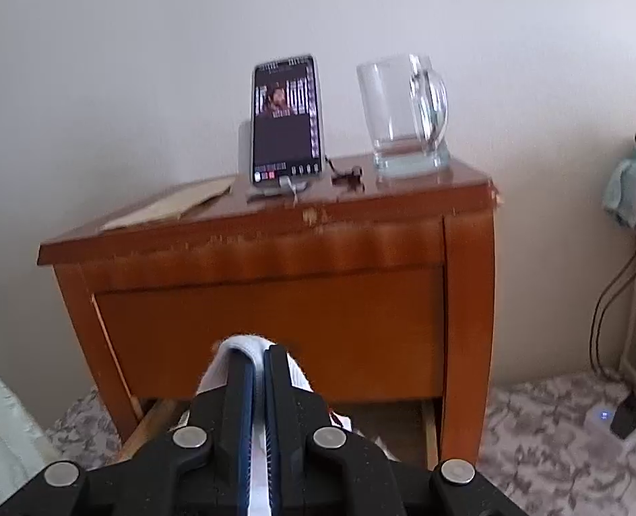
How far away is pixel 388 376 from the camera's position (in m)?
0.409

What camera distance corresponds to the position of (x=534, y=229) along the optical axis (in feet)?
2.303

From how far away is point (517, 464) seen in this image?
0.572 meters

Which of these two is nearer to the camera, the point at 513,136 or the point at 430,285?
the point at 430,285

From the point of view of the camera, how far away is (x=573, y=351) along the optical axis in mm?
760

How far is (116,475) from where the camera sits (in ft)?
0.219

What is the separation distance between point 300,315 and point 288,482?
12.89 inches

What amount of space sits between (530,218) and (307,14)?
1.773 ft

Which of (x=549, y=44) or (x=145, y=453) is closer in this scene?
(x=145, y=453)

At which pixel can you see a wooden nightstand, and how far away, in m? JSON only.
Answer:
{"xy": [279, 284], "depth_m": 0.390}

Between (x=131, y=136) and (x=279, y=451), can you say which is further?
(x=131, y=136)

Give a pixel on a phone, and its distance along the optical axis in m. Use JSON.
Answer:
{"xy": [288, 119], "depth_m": 0.419}

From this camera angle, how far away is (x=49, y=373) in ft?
3.370

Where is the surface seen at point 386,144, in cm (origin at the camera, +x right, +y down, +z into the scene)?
(7.4, -11.9, 42.3)

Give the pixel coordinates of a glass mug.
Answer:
(404,122)

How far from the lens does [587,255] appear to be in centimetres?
69.4

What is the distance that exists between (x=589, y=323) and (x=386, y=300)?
25.03 inches

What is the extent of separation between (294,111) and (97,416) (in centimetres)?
84.3

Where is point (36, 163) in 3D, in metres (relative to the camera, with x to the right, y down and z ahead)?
(-0.654, -0.223, 0.790)

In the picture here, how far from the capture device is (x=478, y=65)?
62.7 cm
